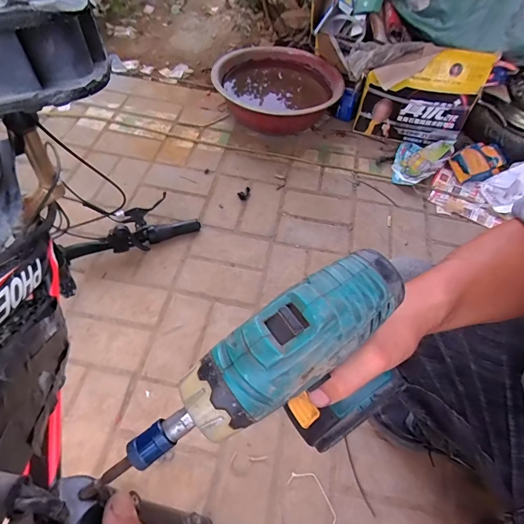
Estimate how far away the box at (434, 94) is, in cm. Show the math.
Opposite edges: (353, 129), (497, 55)
Actual size: about 48.7 cm
Size in pixels = sqrt((497 - 353)^2 + (129 - 55)^2) = 162 px
Focal length: about 350 px
Depth = focal length * actual size / size in pixels = 350 * 48.7 / 162 = 105.2 cm
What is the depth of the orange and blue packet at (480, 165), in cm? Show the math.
Opposite edges: (453, 174), (499, 150)
Actual size: about 16.0 cm
Size in pixels = sqrt((499 - 453)^2 + (174 - 150)^2) = 52 px
Depth = focal length * actual size / size in pixels = 350 * 16.0 / 52 = 107.7 cm
